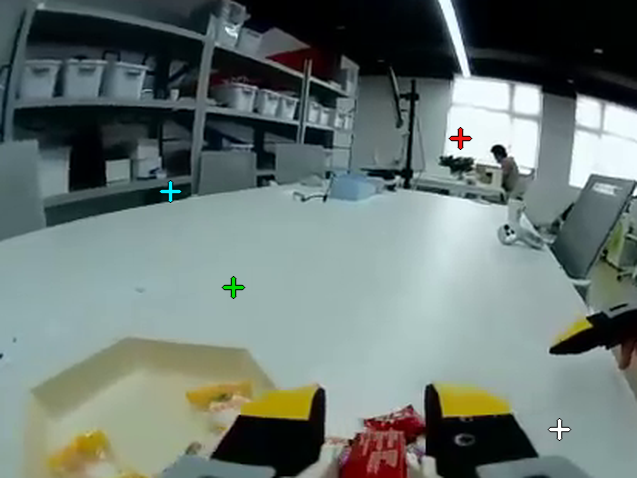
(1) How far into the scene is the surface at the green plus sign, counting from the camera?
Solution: The surface at the green plus sign sits about 44.3cm away.
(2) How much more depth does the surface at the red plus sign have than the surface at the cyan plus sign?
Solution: Around 224.8cm deeper.
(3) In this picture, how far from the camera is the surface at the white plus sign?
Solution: Approximately 17.5cm.
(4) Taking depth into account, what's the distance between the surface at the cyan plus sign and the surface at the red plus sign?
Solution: Roughly 457.7cm.
